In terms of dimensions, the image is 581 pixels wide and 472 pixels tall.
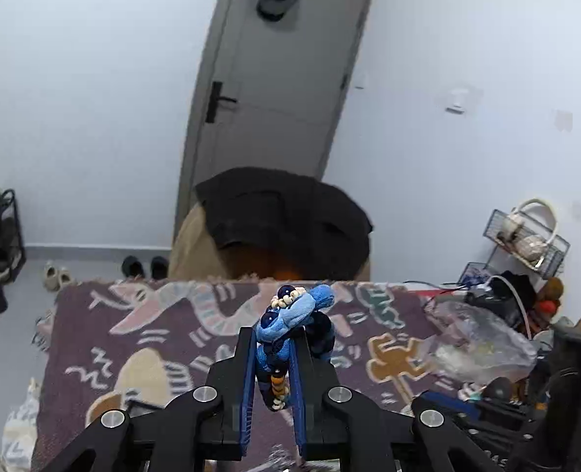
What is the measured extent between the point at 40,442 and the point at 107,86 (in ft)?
5.14

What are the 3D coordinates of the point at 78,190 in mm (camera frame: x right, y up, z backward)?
(-1175, 279, -1371)

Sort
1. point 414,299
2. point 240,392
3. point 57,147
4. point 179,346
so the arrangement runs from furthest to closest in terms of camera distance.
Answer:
point 57,147
point 414,299
point 179,346
point 240,392

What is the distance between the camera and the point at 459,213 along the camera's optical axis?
41.57 inches

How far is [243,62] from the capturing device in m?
1.43

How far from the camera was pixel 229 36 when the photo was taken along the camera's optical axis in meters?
1.32

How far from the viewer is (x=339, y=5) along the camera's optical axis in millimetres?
1418

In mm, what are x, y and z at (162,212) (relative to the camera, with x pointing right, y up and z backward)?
(-752, 144, -1669)

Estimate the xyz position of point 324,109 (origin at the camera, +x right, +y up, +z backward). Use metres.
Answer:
(0.215, 0.781, -1.747)

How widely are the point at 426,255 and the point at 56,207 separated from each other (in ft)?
6.37

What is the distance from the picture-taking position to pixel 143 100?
132.0 cm

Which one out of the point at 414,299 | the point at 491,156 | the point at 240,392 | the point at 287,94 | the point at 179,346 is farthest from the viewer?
the point at 287,94

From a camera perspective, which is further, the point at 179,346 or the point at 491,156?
the point at 491,156

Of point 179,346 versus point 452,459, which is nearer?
point 452,459

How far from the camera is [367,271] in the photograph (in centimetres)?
83.3

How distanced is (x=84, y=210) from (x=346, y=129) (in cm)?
162.3

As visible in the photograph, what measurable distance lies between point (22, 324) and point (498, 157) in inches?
85.83

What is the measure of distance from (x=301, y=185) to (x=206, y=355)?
540 millimetres

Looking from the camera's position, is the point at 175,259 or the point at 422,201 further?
the point at 422,201

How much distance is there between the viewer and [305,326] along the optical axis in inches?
4.69

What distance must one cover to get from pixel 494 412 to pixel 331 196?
703 millimetres

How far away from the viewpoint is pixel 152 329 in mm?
425

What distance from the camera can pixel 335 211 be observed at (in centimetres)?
81.1
